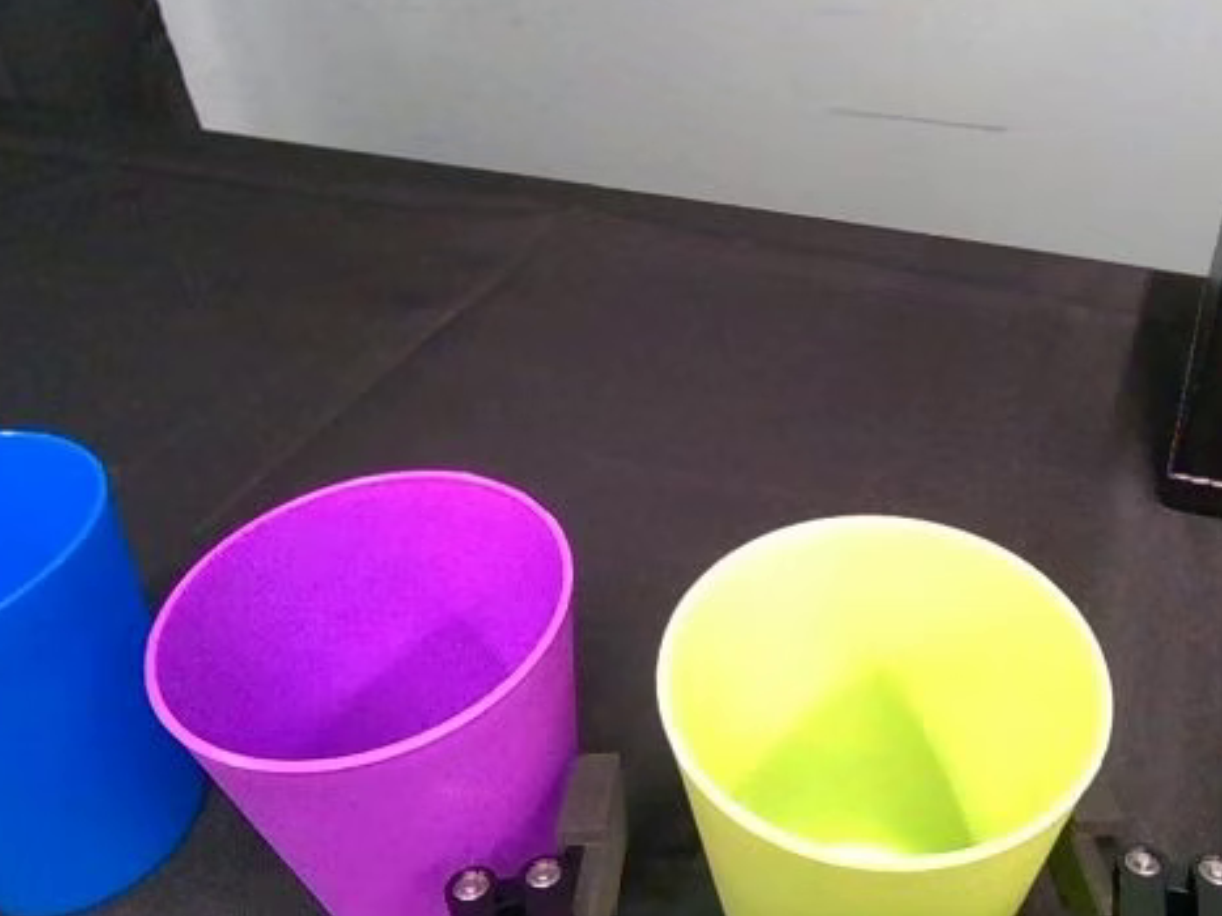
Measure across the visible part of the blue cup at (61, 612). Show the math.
Real span ≈ 9.3 cm
Edges: (61, 438), (61, 914)
Span in pixels = 914 - 438 = 476 px
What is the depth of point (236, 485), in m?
0.314
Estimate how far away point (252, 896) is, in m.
0.206
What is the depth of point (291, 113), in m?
0.894
